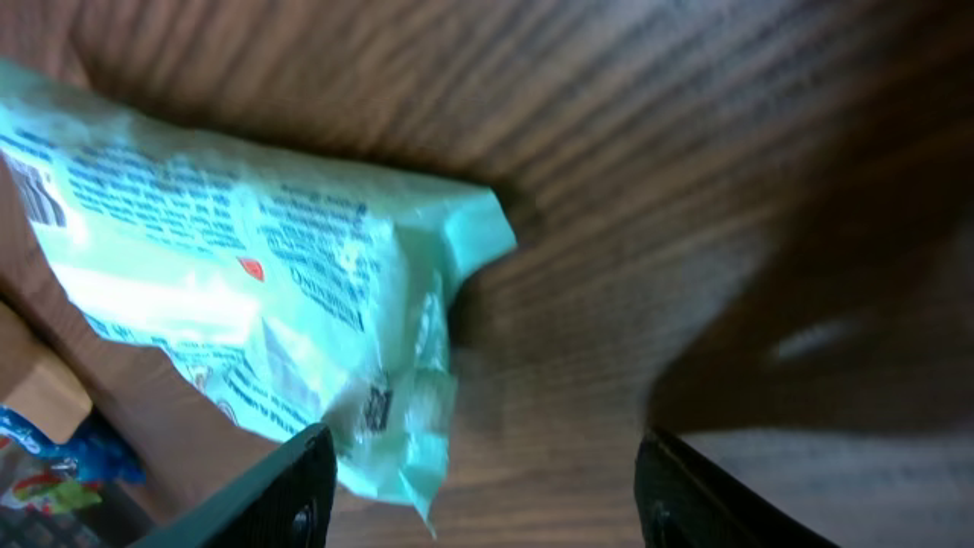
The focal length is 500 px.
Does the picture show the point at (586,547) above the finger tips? No.
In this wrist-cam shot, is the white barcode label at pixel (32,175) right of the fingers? No.
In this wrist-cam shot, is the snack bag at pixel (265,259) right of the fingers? No.
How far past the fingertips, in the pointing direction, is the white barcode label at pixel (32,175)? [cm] 2.6
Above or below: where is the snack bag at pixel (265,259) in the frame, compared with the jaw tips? Above.
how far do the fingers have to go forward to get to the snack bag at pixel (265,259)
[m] 0.009
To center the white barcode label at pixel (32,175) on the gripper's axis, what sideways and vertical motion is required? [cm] 9.2 left, then 4.8 up
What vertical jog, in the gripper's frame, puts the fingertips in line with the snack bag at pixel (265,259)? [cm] 3.7 up
